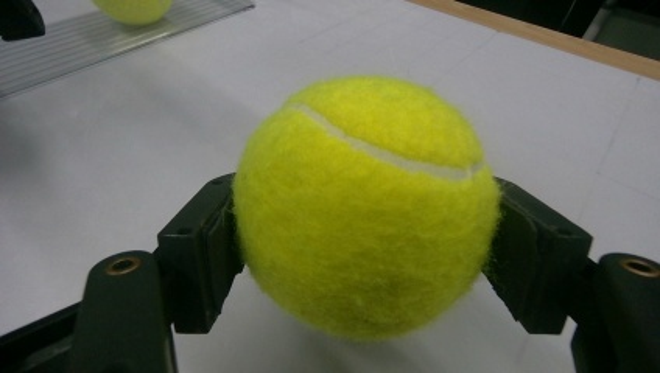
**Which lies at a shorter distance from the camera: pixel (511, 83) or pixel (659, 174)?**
pixel (659, 174)

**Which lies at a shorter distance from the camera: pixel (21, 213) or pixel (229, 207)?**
pixel (229, 207)

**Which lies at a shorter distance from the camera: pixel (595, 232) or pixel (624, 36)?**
pixel (595, 232)

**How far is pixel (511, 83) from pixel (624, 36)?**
137.4 cm

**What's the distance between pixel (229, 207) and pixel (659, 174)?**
24.9 cm

